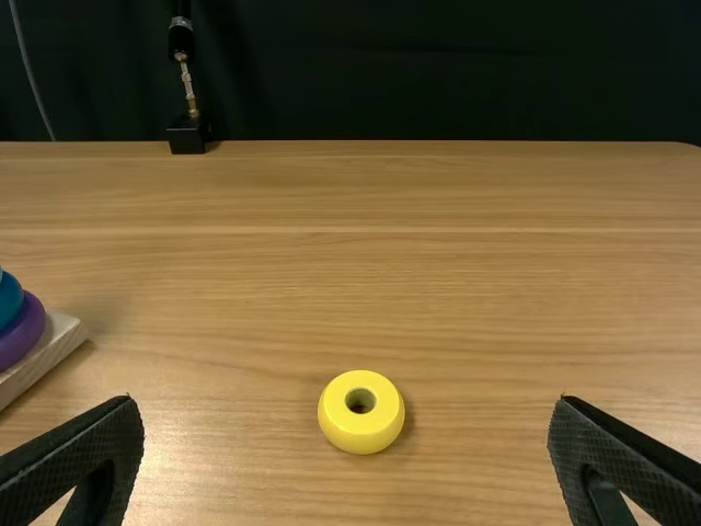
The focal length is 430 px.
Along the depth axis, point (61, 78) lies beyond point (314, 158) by 12.7 cm.
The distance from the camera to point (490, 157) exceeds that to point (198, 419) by 29.5 cm.
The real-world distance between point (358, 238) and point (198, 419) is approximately 21.7 cm.
